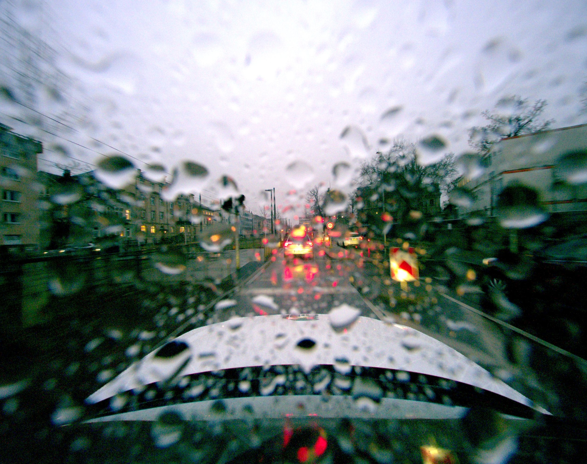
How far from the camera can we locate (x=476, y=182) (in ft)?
84.9

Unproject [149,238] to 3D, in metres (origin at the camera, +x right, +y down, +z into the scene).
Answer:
(-37.25, 1.80, 55.24)

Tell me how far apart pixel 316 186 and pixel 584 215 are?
15660 mm

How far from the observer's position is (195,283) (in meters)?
6.52

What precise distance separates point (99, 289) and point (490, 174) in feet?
96.2

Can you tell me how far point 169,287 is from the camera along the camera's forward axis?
619 cm

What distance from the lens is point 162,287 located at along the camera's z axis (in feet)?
20.8

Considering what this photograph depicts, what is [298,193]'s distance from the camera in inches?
749

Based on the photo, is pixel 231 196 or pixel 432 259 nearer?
pixel 432 259

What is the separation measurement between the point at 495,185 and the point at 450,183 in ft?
72.7

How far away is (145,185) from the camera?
54654 millimetres

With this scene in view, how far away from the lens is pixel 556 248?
3.46 metres

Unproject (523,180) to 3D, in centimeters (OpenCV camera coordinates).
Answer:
(1856, -402, 1801)

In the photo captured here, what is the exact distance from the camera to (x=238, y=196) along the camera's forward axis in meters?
8.82

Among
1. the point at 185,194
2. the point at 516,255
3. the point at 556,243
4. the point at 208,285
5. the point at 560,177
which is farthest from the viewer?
the point at 185,194

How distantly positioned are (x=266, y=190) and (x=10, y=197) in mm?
35789

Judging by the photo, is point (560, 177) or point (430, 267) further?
point (560, 177)

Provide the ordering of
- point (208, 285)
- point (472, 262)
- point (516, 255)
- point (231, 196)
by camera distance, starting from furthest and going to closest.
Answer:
point (231, 196)
point (208, 285)
point (472, 262)
point (516, 255)

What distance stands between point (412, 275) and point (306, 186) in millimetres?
14678

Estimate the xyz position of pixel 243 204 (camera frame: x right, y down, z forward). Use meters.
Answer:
(-2.22, -1.05, 9.03)

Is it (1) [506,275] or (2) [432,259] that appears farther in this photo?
(2) [432,259]

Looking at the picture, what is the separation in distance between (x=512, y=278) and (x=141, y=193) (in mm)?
65290

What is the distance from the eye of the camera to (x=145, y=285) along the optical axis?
6.57 meters
